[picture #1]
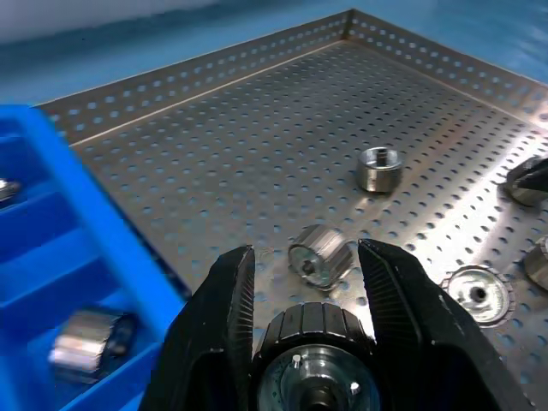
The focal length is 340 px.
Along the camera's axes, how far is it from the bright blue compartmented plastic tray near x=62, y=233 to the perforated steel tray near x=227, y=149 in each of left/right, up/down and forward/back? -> Right: 3.9 inches, up: 2.8 inches, forward: 3.4 inches
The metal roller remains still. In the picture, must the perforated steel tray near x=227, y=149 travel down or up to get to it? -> Down
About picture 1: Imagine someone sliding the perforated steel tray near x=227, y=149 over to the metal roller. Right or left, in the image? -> Right
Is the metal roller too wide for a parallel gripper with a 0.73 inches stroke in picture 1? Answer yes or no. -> Yes
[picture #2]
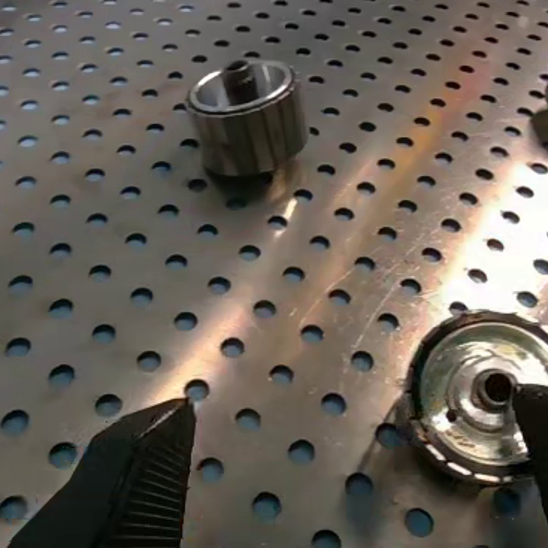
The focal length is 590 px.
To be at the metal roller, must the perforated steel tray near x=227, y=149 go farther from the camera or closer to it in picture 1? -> Closer
